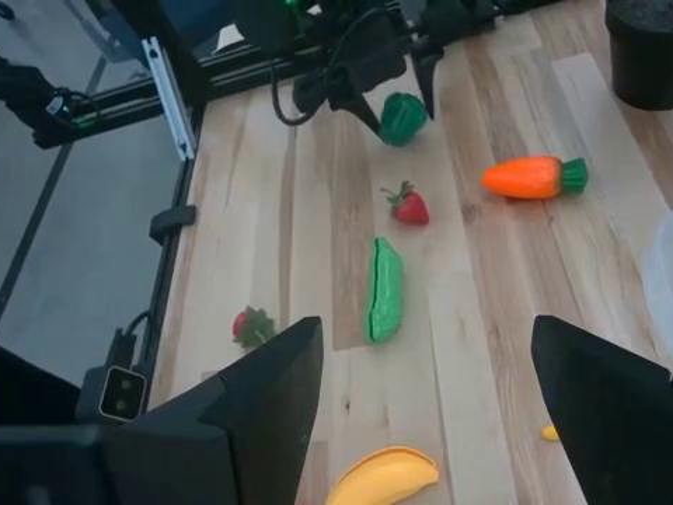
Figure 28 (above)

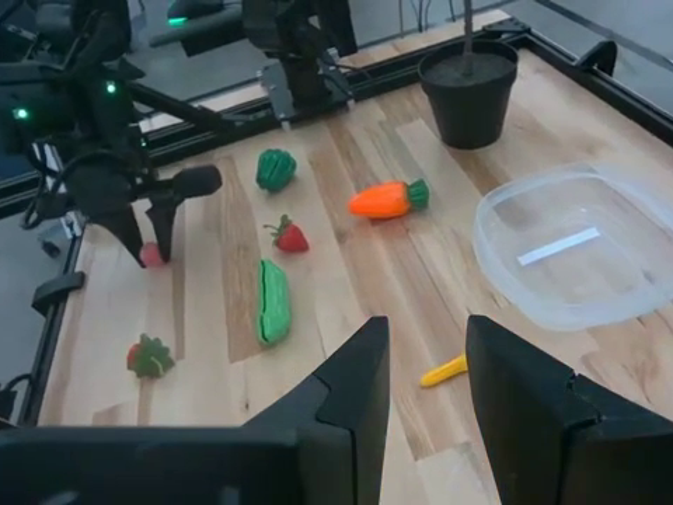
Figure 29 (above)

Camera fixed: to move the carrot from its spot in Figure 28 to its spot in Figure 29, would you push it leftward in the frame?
Yes
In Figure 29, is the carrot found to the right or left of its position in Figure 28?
Left
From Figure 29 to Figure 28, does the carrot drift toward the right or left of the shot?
Right
